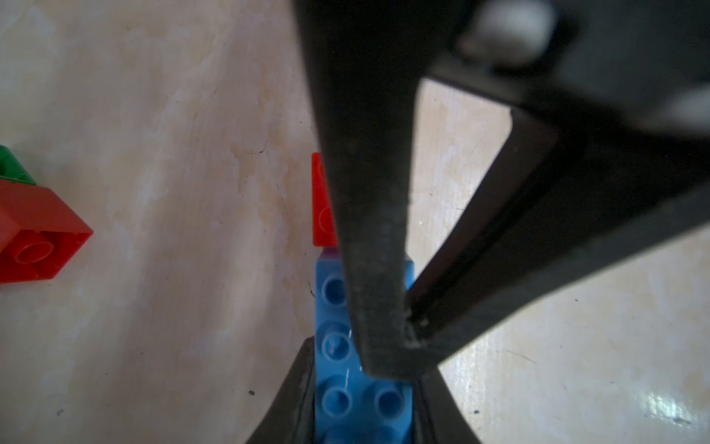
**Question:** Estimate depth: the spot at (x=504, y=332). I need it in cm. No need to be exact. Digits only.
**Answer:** 14

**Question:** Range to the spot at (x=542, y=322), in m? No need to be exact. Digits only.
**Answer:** 0.14

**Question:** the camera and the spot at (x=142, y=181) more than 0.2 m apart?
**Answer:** No.

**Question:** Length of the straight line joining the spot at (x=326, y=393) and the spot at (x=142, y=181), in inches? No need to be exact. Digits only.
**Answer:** 6

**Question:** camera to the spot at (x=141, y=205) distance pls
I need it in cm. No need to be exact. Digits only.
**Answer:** 14

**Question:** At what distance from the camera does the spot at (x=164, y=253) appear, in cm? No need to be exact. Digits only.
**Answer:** 14

